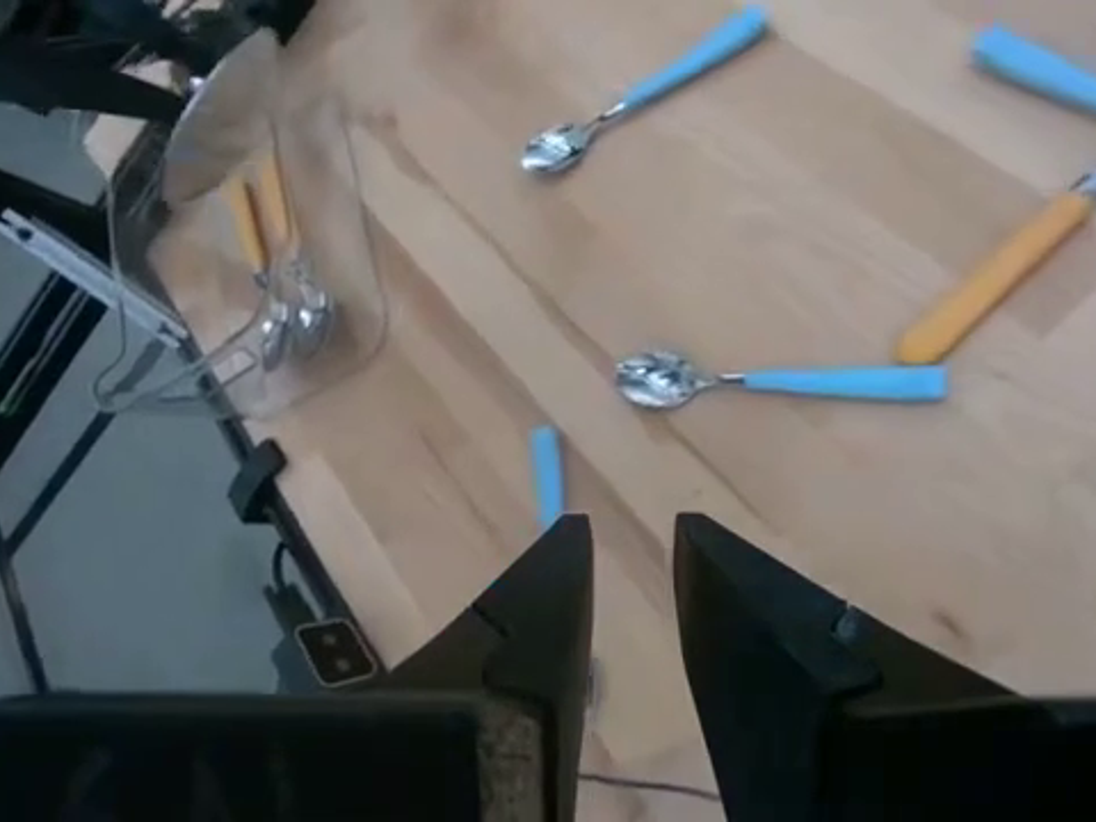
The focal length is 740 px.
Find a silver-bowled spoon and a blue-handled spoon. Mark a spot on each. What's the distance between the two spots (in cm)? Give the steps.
Silver-bowled spoon: at (658, 380), depth ~ 38.4 cm
Blue-handled spoon: at (558, 147), depth ~ 43.4 cm
Gap across the image ~ 14.9 cm
Depth gap = 43.4 - 38.4 = 5.0 cm
Total distance = sqrt(gap across the image**2 + depth gap**2) = sqrt(14.9**2 + 5.0**2) = 15.7 cm
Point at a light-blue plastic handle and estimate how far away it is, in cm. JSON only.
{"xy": [1008, 55], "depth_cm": 32.5}
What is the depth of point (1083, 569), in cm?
29.2
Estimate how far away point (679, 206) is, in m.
0.403
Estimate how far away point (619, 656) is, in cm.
38.1
